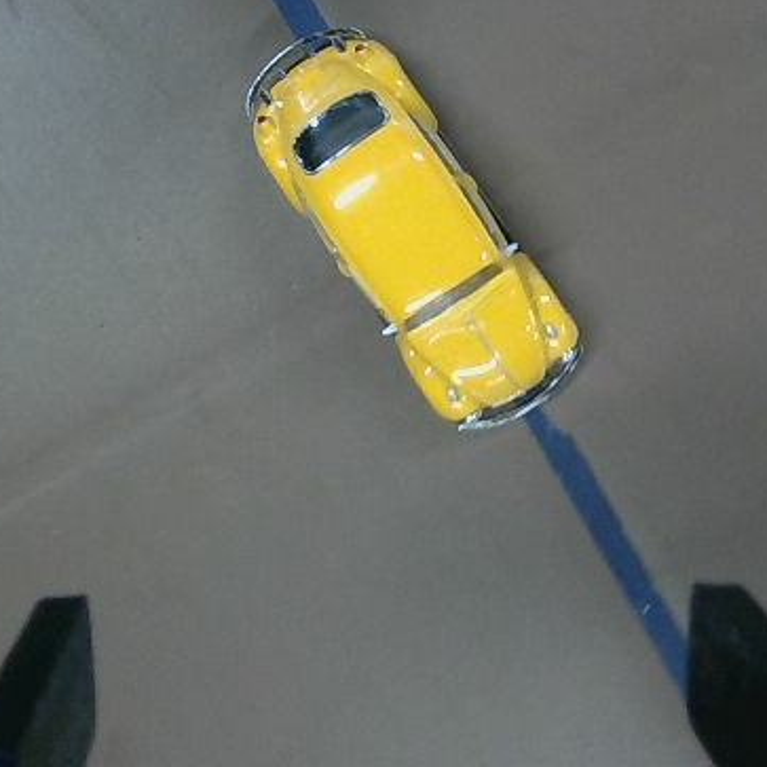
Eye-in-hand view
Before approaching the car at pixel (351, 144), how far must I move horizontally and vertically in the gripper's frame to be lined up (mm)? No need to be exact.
left: 1, up: 77
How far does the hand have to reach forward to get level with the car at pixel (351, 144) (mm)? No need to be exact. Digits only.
111
